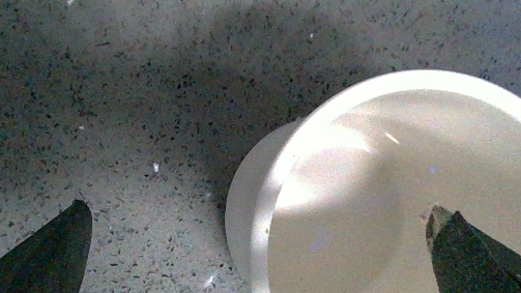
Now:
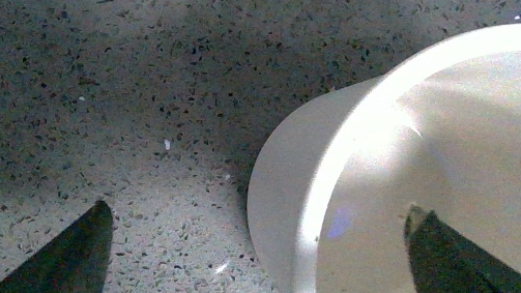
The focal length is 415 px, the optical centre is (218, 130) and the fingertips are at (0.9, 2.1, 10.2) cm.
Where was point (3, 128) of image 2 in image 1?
[12, 154]
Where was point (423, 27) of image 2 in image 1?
[374, 65]
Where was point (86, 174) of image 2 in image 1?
[84, 193]
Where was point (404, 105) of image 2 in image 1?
[358, 131]
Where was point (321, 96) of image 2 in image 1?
[287, 124]
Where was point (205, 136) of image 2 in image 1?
[189, 159]
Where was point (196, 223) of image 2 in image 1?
[181, 236]
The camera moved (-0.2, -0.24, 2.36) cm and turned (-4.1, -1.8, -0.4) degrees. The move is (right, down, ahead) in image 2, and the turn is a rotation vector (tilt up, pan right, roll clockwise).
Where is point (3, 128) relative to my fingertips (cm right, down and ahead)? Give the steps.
In image 1: (12, 154)
Lens distortion: small
Corrected for the turn = (12, 154) rotated by (4.1, 1.8, 0.4) degrees = (28, 123)
Parallax in x = 28 - 3 = 25 px
Pixels from centre = 28 - 218 = -190 px
Depth = (focal length * move right - pixels from centre * move ahead) / parallax = (415 * (-0.2) - (-190) * 2.36) / 25 = (-83 - (-448.4)) / 25 = 365.4 / 25 = 14.6 cm
Right of the camera = (x - centre x) * depth / focal length = (3 - 218) * 14.6 / 415 = -7.6 cm
Down from the camera = (y - centre y) * depth / focal length = (128 - 130) * 14.6 / 415 = -0.1 cm
Offset = (right, down, depth) - fingertips = (-7.6, -0.1, 14.6) - (0.9, 2.1, 10.2) = (-8.5, -2.2, 4.4) cm
Between the fingers? no
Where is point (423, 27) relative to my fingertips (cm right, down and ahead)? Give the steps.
In image 1: (374, 65)
Lens distortion: small
Corrected for the turn = (374, 65) rotated by (4.1, 1.8, 0.4) degrees = (392, 34)
Parallax in x = 392 - 423 = -31 px
Pixels from centre = 392 - 218 = 174 px
Depth = (focal length * move right - pixels from centre * move ahead) / parallax = (415 * (-0.2) - 174 * 2.36) / (-31) = (-83 - 410.64) / (-31) = -493.64 / (-31) = 15.9 cm
Right of the camera = (x - centre x) * depth / focal length = (423 - 218) * 15.9 / 415 = 7.9 cm
Down from the camera = (y - centre y) * depth / focal length = (27 - 130) * 15.9 / 415 = -3.9 cm
Offset = (right, down, depth) - fingertips = (7.9, -3.9, 15.9) - (0.9, 2.1, 10.2) = (7.0, -6.0, 5.7) cm
Between the fingers? no
